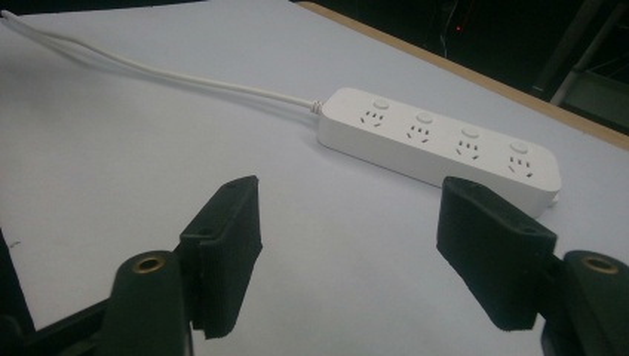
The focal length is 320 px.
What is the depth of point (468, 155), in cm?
25.4
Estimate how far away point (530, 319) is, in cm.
7.4
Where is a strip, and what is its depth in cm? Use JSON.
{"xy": [438, 144], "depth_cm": 26.1}
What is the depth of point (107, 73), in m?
0.35
